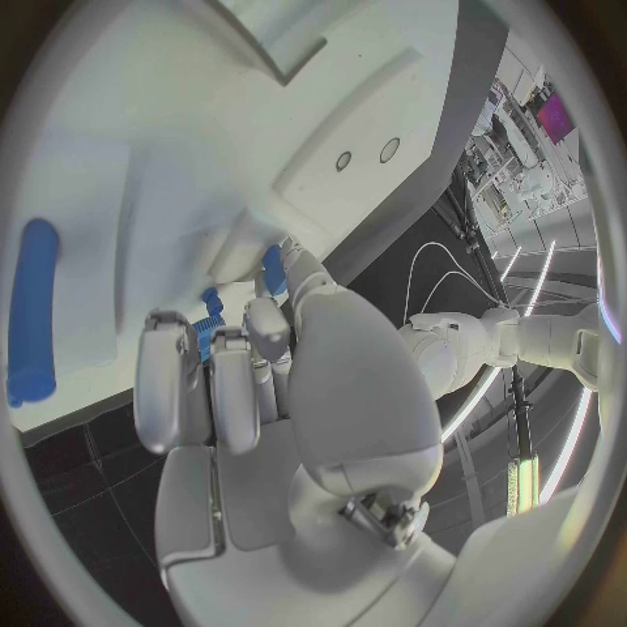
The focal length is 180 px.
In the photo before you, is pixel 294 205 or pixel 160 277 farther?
pixel 294 205

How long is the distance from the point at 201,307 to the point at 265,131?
0.12m

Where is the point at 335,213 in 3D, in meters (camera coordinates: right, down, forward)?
(0.025, -0.073, 0.151)

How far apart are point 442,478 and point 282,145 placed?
3.38 m

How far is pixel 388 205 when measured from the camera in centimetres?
22.7

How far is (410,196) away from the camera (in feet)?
0.84

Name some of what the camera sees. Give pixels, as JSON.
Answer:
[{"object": "blue cylinder", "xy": [32, 307]}]

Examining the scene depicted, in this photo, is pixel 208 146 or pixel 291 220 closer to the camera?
pixel 208 146

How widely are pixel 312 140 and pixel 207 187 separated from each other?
58mm

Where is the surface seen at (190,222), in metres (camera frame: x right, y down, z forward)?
(-0.059, -0.036, 0.073)

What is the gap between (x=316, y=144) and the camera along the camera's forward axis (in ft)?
0.26

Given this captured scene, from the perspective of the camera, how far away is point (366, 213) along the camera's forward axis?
0.658 feet

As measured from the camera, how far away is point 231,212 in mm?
87

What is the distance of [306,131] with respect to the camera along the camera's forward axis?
7.3 cm

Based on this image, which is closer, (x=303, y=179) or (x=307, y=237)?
(x=303, y=179)

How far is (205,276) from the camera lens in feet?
0.37

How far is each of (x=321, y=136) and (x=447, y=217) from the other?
70.0 cm

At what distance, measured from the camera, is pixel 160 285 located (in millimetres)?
86
